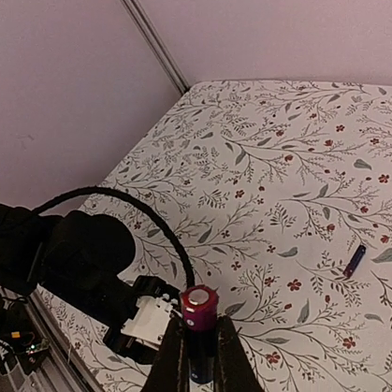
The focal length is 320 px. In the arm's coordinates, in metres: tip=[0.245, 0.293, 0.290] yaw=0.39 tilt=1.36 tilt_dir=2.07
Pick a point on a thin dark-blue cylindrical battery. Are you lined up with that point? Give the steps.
Thin dark-blue cylindrical battery: pixel (198, 313)
Where the gripper would land if lowered straight down: (200, 328)
Gap right in the picture ≈ 0.006 m
Gap up in the picture ≈ -0.003 m
Picture right, in the arm's axes = (cos(yaw), sin(yaw)) = (cos(0.39), sin(0.39)) = (0.925, 0.380)
Picture up, in the arm's axes = (-sin(yaw), cos(yaw)) = (-0.380, 0.925)
Move = gap right × picture right + gap up × picture up = 0.006 × (0.925, 0.380) + (-0.003) × (-0.380, 0.925) = (0.007, 0.000) m
New position = tip + move = (0.245, 0.293) + (0.007, 0.000) = (0.252, 0.293) m
Distance to move = √(0.007² + 0.000²) = 0.007 m
Lined up (within 0.02 m)? 0.007 < 0.02, so yes
